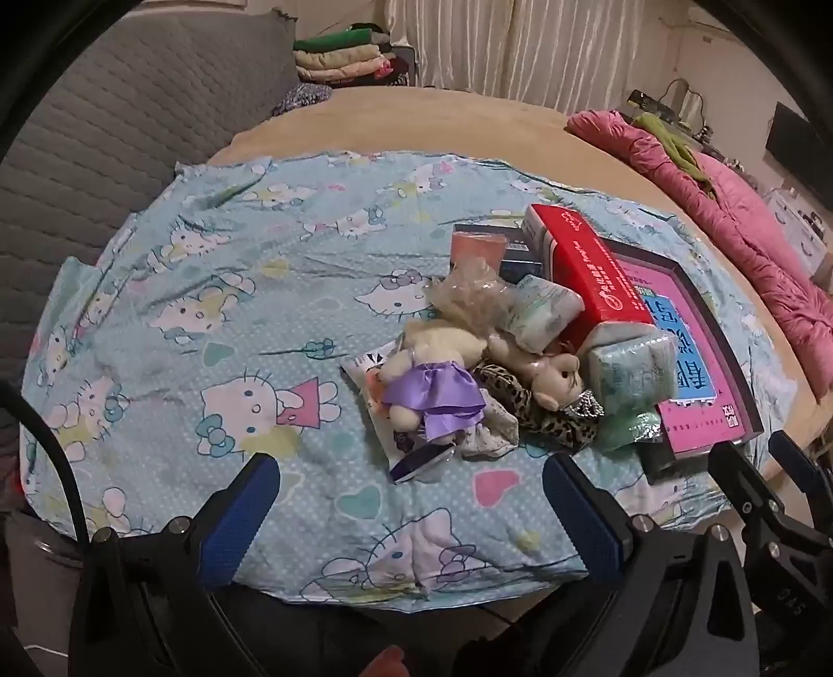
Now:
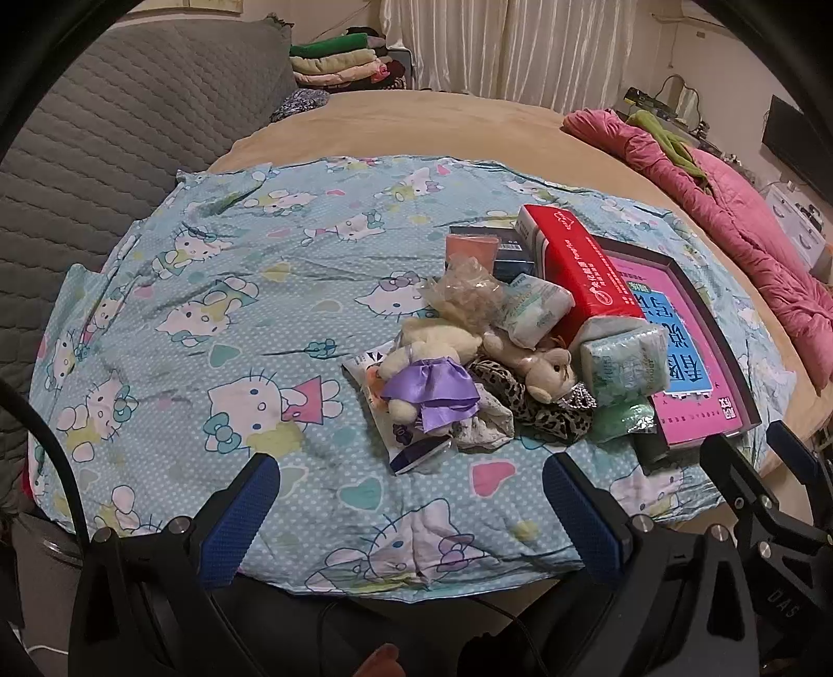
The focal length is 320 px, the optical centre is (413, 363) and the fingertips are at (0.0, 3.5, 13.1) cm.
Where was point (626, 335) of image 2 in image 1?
[636, 341]
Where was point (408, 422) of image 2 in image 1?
[410, 429]
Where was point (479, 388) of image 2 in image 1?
[484, 394]
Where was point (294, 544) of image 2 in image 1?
[290, 553]
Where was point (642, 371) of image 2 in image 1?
[651, 379]
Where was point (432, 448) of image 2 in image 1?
[435, 456]
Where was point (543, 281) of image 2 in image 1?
[552, 283]
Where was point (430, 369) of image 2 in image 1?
[434, 374]
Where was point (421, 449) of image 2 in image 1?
[422, 457]
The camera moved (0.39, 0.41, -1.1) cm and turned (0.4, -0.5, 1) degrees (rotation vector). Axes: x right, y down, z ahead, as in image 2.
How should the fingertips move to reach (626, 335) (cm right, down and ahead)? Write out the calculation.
In image 1: (636, 341)
Lens distortion: too large to triangulate
Estimated depth ≈ 20.9 cm
Right of the camera ≈ 16.6 cm
Down from the camera ≈ -2.2 cm
Offset = (right, down, depth) - fingertips = (16.6, -2.2, 20.9) - (0.0, 3.5, 13.1) = (16.6, -5.7, 7.8) cm
Between the fingers? no
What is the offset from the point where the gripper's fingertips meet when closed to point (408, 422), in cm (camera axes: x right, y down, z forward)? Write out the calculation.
In image 1: (410, 429)
Lens distortion: small
Without the rotation = (410, 429) rotated by (-0.4, 0.5, -1) degrees = (414, 431)
Shift in y = 431 - 422 = 9 px, too small to triangulate
Estimated depth ≈ 20.2 cm
Right of the camera = (x - centre x) · depth / focal length = (408 - 413) · 20.2 / 320 = -0.3 cm
Down from the camera = (y - centre y) · depth / focal length = (422 - 363) · 20.2 / 320 = 3.7 cm
Offset = (right, down, depth) - fingertips = (-0.3, 3.7, 20.2) - (0.0, 3.5, 13.1) = (-0.3, 0.2, 7.1) cm
Between the fingers? no
